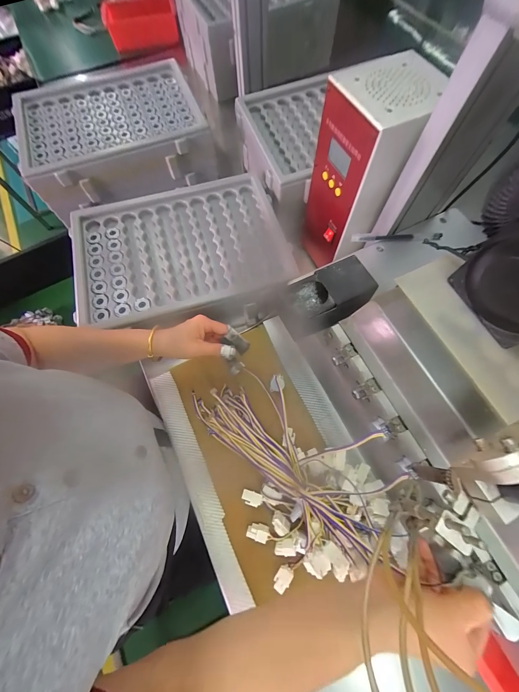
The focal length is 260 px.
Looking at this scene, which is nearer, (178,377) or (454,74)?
(454,74)

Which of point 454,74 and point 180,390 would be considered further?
point 180,390

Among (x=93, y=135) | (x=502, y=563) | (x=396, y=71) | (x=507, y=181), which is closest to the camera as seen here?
(x=502, y=563)

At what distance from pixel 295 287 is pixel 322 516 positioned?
0.993 ft

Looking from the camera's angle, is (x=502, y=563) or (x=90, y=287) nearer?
(x=502, y=563)

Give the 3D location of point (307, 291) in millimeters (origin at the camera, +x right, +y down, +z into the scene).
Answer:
(64, -74, 351)

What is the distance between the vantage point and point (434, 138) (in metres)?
0.290

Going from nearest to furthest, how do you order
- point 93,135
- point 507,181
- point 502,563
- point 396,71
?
point 502,563 → point 396,71 → point 507,181 → point 93,135

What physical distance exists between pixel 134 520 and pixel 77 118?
842 mm

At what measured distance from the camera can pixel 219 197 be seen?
56.5 centimetres

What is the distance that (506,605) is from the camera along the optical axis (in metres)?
0.221

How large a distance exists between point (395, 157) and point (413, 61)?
0.398 ft

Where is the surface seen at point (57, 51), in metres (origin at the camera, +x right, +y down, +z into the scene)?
(-0.913, -1.327, 1.159)

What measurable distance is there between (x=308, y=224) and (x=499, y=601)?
2.174ft

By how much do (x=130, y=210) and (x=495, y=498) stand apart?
0.671m

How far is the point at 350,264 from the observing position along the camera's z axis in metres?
0.327

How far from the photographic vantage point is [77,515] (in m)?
0.197

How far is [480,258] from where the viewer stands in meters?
0.246

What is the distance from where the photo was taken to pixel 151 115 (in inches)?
23.63

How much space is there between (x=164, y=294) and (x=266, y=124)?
507 millimetres

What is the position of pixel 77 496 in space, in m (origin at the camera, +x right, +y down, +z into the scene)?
(-0.140, 0.116, 0.202)

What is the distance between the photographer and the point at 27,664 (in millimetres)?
147

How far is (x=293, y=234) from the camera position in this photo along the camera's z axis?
0.678 m
